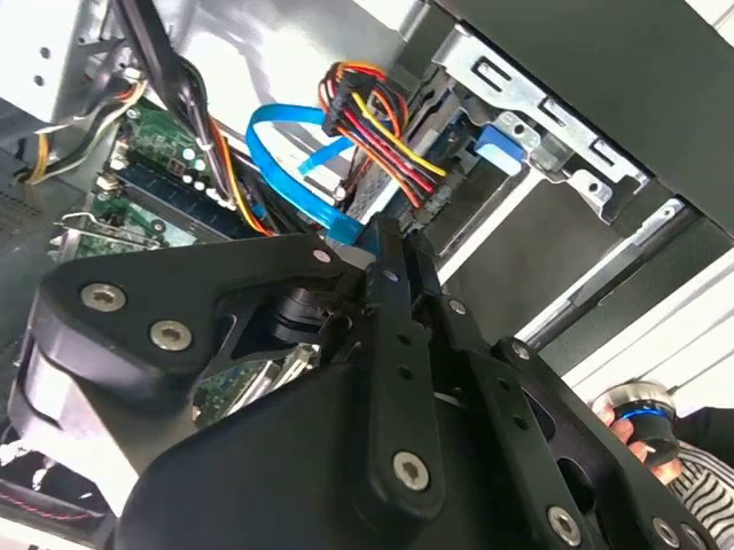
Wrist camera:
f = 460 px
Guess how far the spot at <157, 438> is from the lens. Estimated at 6.9 cm.
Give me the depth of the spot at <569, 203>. Roughly 22.5 cm.
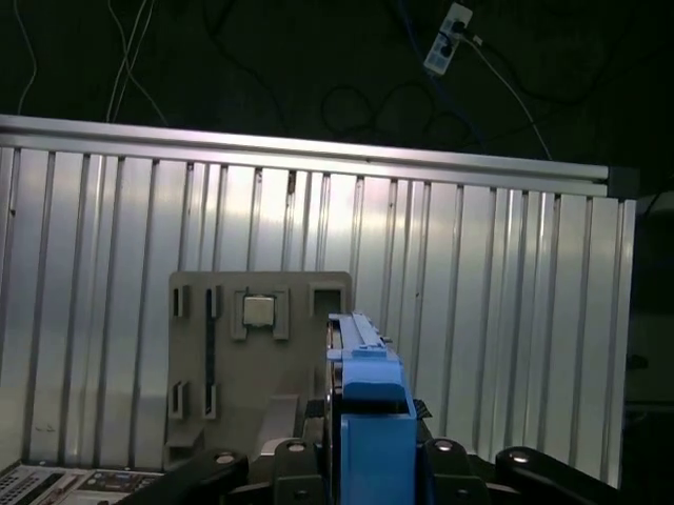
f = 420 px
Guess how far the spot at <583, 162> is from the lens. Estimated at 136.9 cm.
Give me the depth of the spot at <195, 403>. Roughly 46.5 cm.
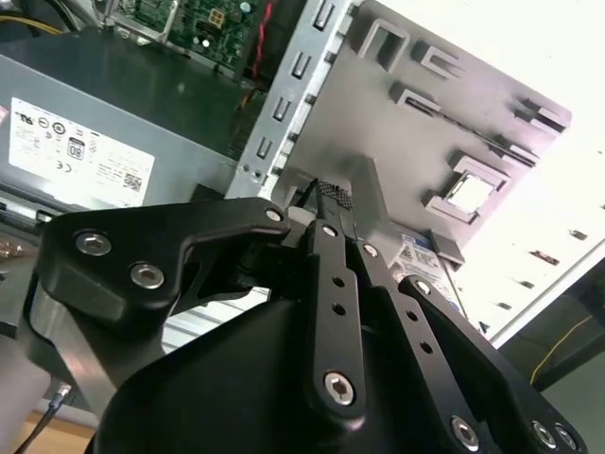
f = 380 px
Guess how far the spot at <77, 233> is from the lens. Estimated at 7.5 cm.
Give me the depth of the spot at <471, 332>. Roughly 10.7 cm.
